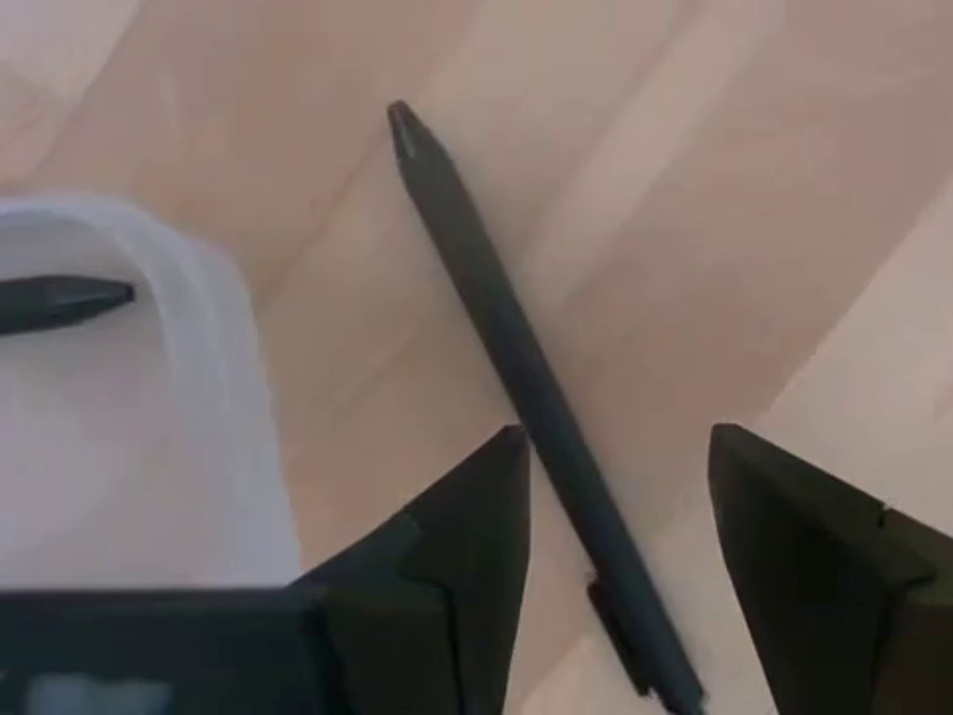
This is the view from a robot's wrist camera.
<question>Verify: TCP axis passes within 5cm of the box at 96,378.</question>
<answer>no</answer>
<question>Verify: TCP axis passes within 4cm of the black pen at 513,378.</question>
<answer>yes</answer>
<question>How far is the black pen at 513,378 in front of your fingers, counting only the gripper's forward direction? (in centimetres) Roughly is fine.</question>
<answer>2cm</answer>
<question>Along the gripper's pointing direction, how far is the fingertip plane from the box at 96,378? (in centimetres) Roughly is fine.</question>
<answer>1cm</answer>
